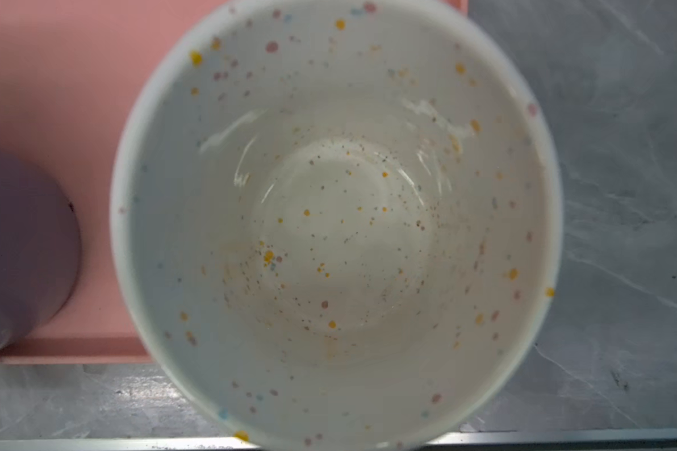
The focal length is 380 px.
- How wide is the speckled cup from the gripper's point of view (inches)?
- I'd say 3.4 in.
